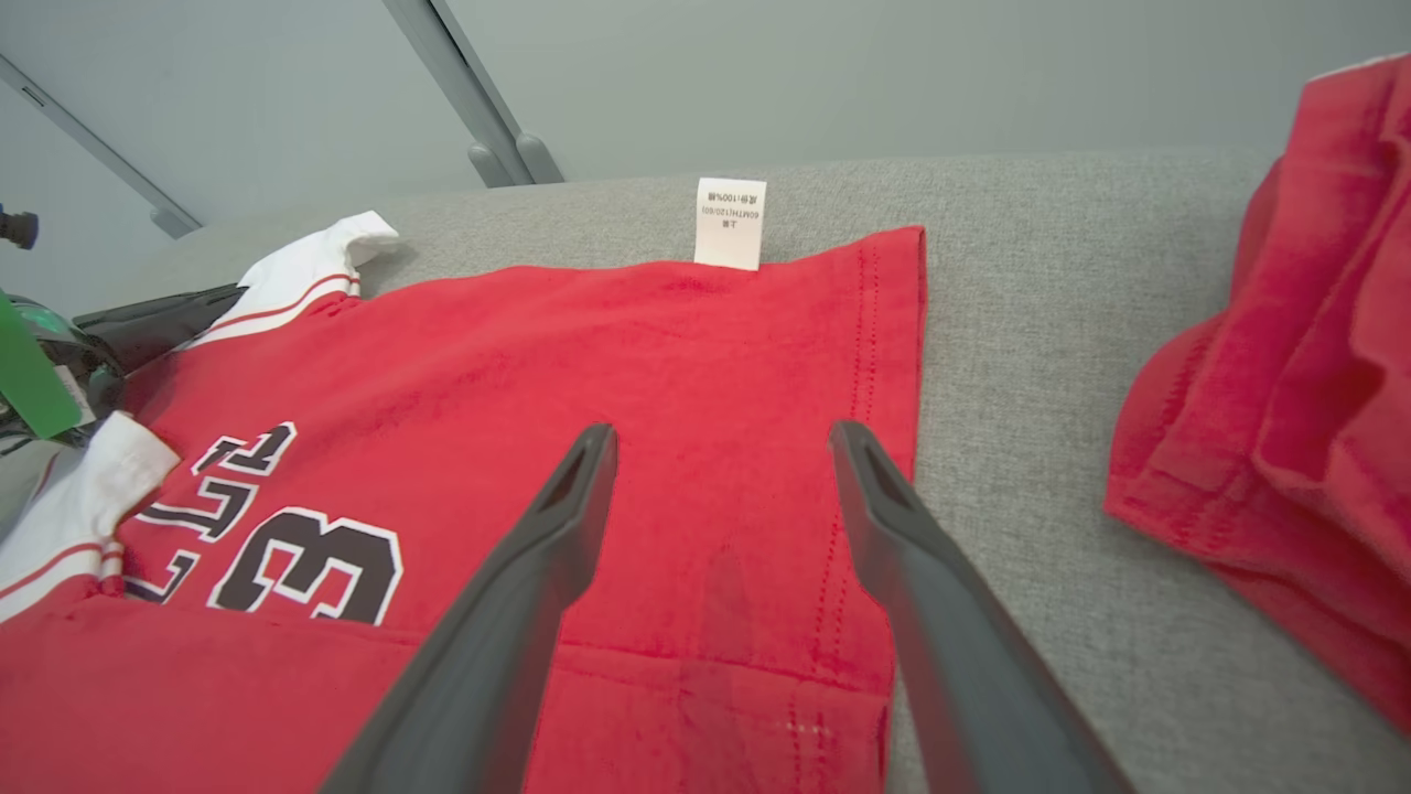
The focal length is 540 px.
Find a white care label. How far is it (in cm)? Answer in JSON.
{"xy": [728, 196], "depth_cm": 18.9}
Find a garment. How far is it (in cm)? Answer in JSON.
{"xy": [369, 422], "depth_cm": 20.1}
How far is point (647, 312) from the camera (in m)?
0.195
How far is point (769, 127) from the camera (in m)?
0.539
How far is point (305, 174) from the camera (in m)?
0.801
